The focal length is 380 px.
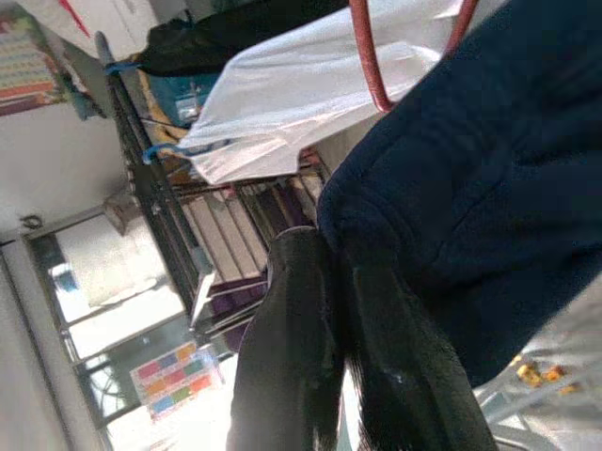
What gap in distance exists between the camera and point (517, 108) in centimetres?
9.9

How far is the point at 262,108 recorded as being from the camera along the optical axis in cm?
72.8

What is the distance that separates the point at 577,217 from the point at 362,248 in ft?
0.219

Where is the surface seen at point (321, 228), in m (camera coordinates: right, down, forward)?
(0.004, 0.001, 0.086)

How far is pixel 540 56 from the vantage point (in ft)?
0.319

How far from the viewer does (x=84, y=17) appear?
975 millimetres

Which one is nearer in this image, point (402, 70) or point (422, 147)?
point (422, 147)

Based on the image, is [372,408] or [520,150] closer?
[372,408]

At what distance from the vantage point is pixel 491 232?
0.104m

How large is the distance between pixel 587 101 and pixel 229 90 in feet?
2.150

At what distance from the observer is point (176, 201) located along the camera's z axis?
0.717 meters

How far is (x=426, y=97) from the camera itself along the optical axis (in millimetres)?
97

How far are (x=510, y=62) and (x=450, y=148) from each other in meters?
0.027

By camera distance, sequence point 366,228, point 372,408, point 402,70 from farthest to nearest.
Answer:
point 402,70, point 366,228, point 372,408

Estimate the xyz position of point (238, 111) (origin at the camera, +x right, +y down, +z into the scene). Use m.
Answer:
(-0.123, -0.214, 0.725)

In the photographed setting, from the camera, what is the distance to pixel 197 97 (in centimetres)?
118.8

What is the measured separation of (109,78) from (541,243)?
0.894 meters
